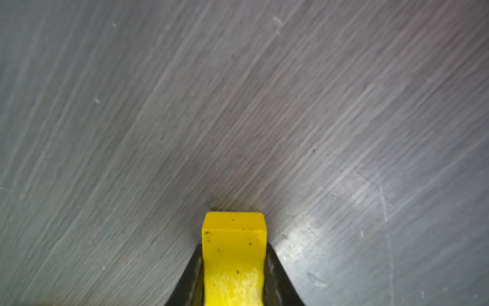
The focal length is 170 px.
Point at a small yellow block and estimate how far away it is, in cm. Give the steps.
Location: (233, 232)
Endpoints: (203, 258), (264, 258)
Size in the image = 264 − 203 = 61 px
Real size ≈ 2.8 cm
Depth = focal length × real size ÷ size in the image = 170 × 2.8 ÷ 61 = 7.8 cm
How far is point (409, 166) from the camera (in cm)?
8.1
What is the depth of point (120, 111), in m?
0.089
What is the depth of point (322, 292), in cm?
9.9
